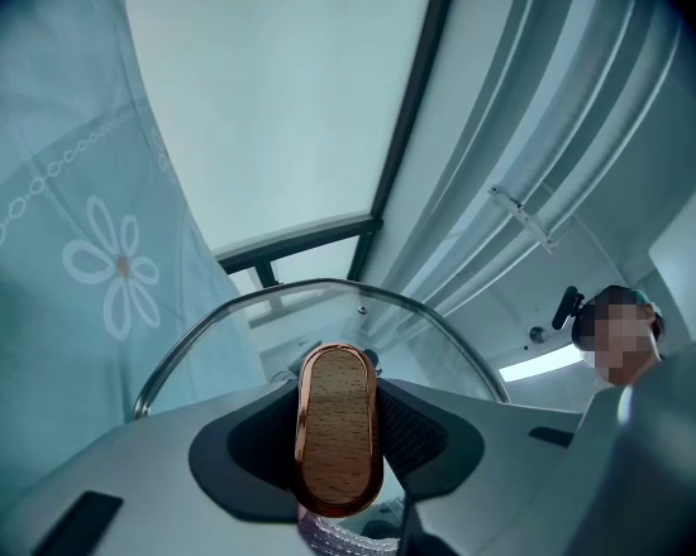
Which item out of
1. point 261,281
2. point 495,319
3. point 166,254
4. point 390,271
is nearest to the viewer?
point 166,254

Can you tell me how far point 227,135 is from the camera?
0.562 metres

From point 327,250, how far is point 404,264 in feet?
2.112

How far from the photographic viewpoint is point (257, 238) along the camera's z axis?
105.9cm

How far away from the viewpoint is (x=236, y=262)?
3.231 ft

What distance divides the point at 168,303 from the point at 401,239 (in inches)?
50.52

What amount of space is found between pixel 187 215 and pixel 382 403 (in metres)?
0.581

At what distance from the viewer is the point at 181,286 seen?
26.8 cm

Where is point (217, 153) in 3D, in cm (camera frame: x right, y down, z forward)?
(-51.6, -51.0, 59.3)

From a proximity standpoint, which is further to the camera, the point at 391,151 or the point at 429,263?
the point at 429,263

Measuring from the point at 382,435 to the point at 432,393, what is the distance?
3.2cm

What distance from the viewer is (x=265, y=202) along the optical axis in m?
0.906

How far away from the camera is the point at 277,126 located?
64.4 cm

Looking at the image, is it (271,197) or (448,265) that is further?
(448,265)

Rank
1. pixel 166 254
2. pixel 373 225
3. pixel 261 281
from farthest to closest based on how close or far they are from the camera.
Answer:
pixel 373 225 → pixel 261 281 → pixel 166 254

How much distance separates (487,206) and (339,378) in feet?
3.938

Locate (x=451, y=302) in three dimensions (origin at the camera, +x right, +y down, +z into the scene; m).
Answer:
(0.795, 0.186, 1.379)

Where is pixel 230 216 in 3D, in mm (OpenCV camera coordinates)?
(-594, -320, 856)

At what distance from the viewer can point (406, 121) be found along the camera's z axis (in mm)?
841

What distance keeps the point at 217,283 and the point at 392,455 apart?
24.21 inches

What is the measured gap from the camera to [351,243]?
153.7cm

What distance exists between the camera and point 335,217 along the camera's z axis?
4.184ft
